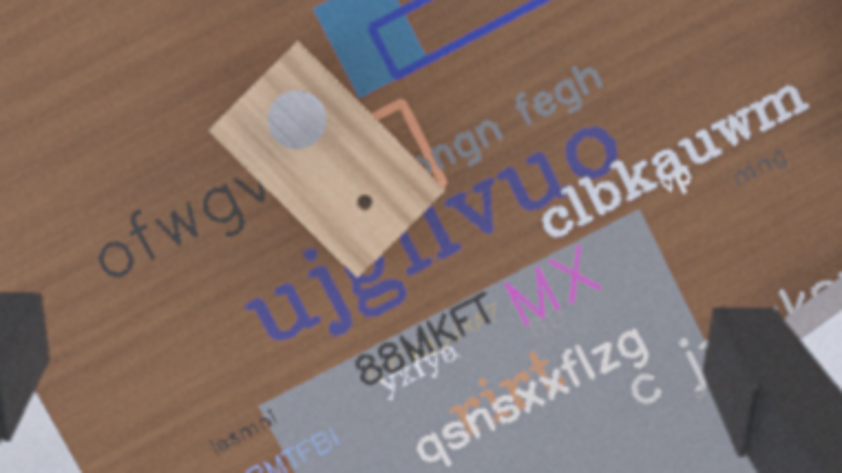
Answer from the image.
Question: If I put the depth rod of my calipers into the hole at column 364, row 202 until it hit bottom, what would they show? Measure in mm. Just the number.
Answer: 11

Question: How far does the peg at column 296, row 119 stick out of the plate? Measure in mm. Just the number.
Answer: 10

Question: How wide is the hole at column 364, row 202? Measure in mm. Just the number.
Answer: 6

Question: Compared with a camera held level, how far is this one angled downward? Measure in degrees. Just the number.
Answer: 81

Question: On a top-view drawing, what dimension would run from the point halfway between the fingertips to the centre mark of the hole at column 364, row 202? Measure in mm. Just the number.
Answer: 13

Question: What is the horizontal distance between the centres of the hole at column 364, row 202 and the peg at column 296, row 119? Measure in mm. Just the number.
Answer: 41

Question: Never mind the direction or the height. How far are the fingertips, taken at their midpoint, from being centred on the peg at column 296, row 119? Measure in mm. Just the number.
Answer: 28

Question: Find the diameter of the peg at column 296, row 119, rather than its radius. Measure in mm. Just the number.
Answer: 22

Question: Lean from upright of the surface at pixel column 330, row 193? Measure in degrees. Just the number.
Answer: 90

